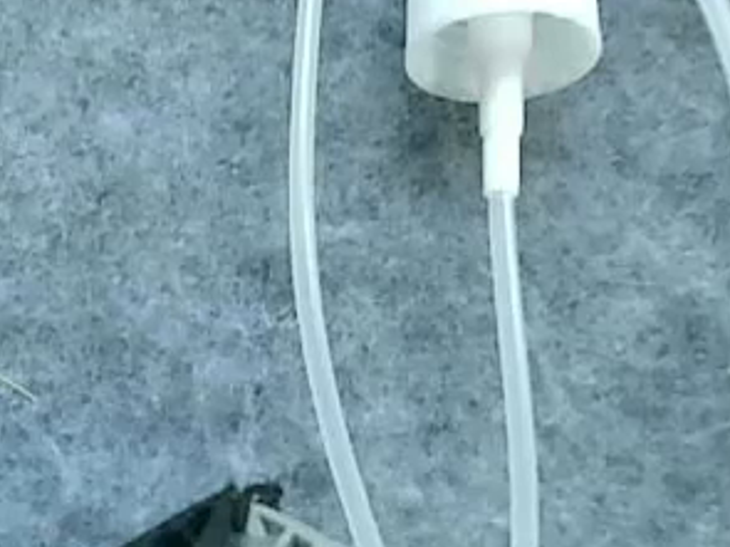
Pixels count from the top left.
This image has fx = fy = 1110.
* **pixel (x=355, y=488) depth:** 0.14 m
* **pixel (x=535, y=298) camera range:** 0.14 m
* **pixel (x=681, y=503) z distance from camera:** 0.14 m
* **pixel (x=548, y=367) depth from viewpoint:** 0.14 m
